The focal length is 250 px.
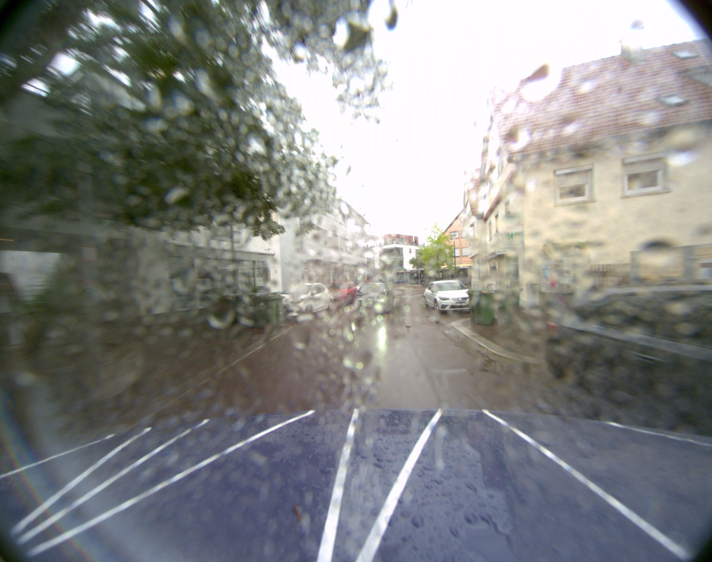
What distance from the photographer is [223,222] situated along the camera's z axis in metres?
7.82

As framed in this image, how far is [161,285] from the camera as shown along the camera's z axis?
9.47m

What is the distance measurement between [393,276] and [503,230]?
51679 millimetres

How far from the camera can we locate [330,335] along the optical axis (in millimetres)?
7734

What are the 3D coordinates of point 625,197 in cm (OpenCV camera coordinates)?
(905, -293, 845)

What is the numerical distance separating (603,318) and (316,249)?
696 inches

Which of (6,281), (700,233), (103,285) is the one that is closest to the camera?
(700,233)

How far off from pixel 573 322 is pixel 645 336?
2.31ft

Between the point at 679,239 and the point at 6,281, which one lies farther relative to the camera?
the point at 6,281

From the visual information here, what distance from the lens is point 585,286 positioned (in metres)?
7.99

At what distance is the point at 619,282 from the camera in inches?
291

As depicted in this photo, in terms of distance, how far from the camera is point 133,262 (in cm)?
881

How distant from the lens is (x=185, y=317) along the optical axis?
10.2 metres

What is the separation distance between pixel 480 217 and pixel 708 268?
14846 millimetres

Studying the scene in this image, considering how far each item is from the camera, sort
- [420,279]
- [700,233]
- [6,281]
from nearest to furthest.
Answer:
[700,233] → [6,281] → [420,279]

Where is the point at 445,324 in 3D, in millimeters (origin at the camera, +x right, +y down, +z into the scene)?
(3147, 1467, 8963)

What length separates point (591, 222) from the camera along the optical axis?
8.76m

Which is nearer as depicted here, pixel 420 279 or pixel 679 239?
pixel 679 239

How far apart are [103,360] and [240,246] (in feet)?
31.0

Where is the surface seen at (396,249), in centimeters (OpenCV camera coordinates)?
(989, -860, 6323)

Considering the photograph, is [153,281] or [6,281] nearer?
[153,281]

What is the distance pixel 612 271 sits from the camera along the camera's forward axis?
7750mm

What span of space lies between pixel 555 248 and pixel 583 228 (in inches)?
48.2
